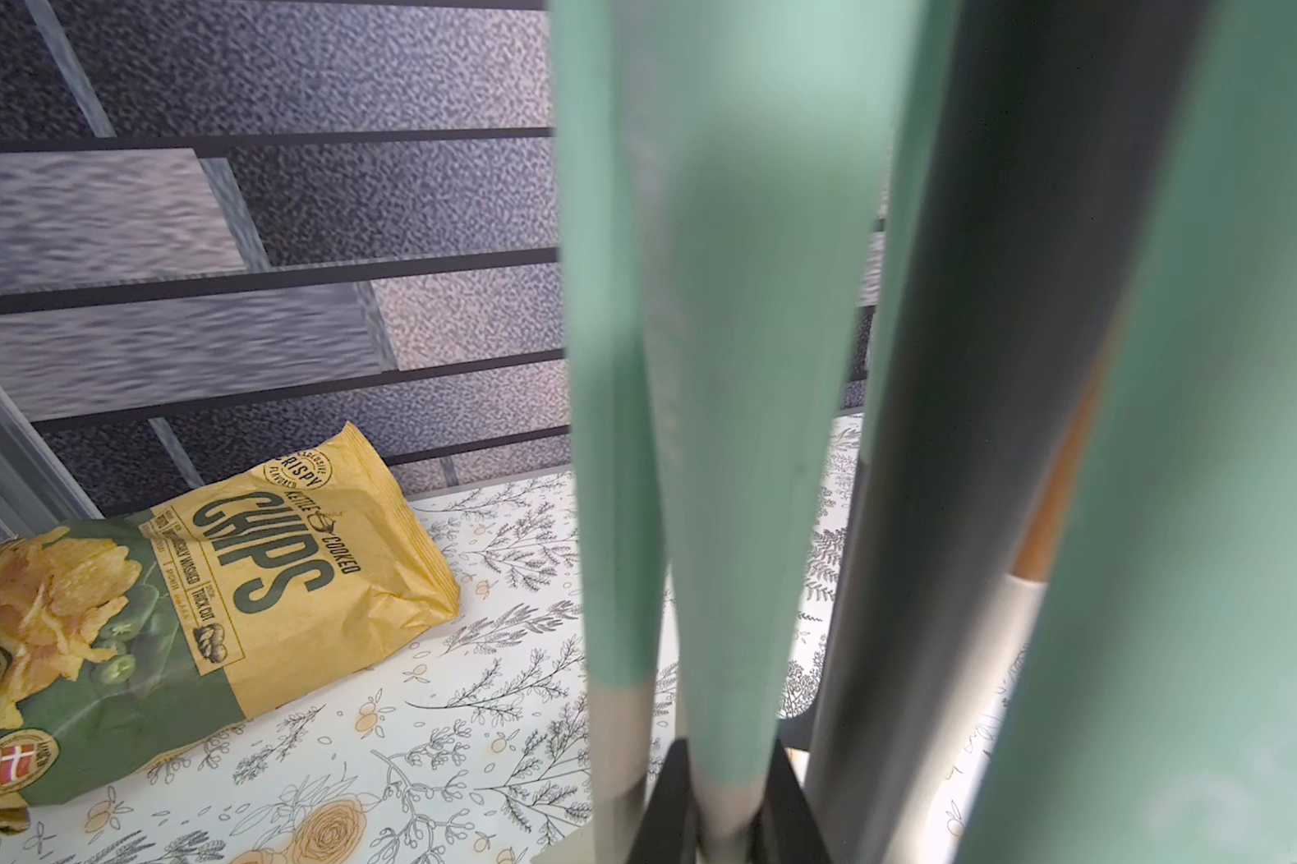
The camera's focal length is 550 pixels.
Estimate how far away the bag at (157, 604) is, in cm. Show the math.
Real size ≈ 14.9 cm
Edge pixels: (117, 518), (217, 730)
Apparent size = √((217 − 117)² + (730 − 518)²) = 234 px
Depth = focal length × real size ÷ apparent size = 550 × 14.9 ÷ 234 = 35.0 cm
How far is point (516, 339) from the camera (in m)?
0.534
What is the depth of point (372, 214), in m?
0.442
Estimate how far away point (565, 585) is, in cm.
46.3
